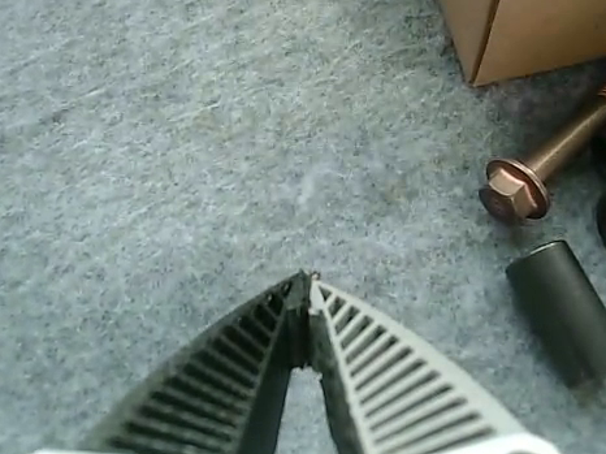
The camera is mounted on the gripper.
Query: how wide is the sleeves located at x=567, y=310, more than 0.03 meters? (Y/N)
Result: N.
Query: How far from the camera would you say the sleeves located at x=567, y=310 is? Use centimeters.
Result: Approximately 14.5 centimeters.
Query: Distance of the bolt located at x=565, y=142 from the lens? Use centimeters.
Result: Approximately 16.5 centimeters.
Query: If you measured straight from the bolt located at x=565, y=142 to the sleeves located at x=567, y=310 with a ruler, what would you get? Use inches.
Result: Approximately 1.9 inches.
